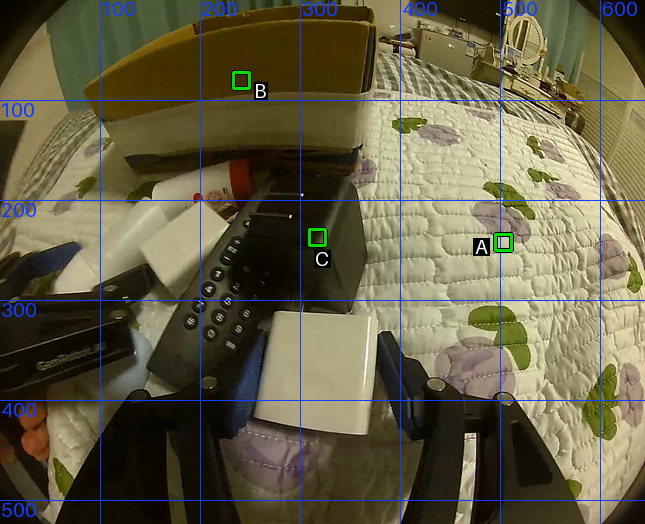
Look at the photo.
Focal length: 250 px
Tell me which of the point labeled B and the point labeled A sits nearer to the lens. Between the point labeled B and the point labeled A, the one closer to the camera is the point labeled B.
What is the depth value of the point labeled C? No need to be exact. In this image, the depth of the point labeled C is roughly 3 inches.
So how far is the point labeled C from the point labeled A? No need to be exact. The Euclidean distance from the point labeled C to the point labeled A measures 5 inches.
